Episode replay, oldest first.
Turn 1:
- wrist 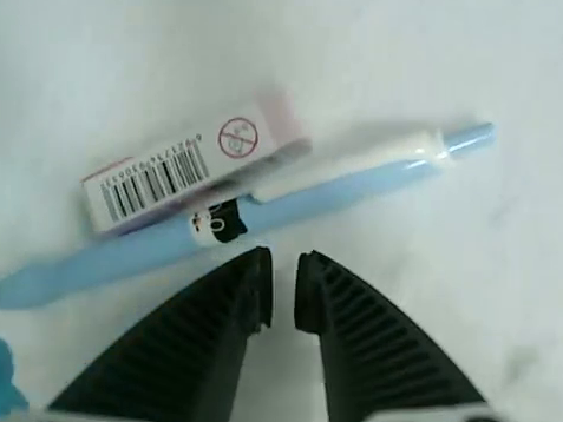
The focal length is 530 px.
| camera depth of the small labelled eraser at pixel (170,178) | 14.6 cm |
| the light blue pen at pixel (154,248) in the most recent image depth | 15.1 cm |
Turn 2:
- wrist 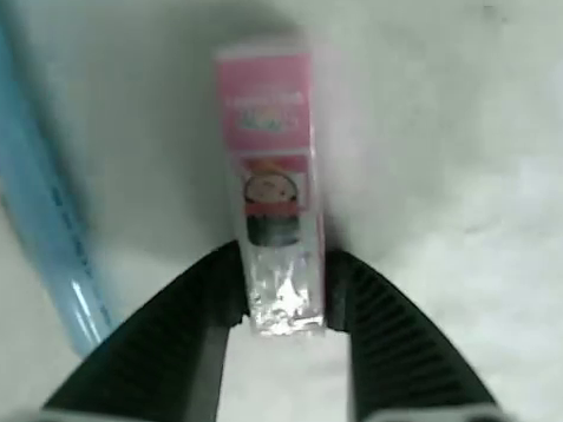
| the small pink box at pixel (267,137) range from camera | 10.2 cm |
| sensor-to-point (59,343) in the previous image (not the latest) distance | 16.3 cm |
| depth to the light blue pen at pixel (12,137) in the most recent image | 12.1 cm |
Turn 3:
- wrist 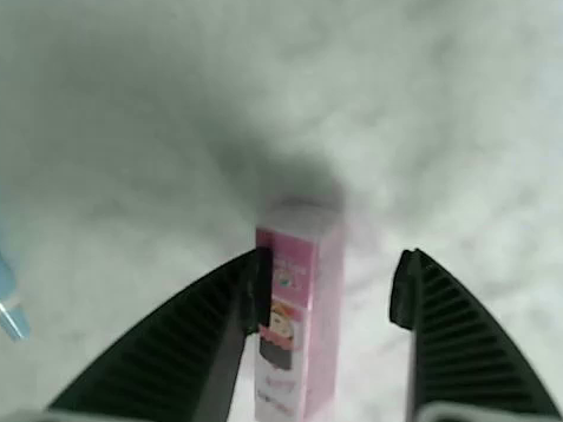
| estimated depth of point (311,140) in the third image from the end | 14.3 cm |
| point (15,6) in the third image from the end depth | 18.4 cm |
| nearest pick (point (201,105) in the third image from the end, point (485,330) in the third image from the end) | Point (485,330) in the third image from the end |
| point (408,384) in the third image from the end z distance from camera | 9.1 cm |
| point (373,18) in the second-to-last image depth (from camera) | 10.5 cm |
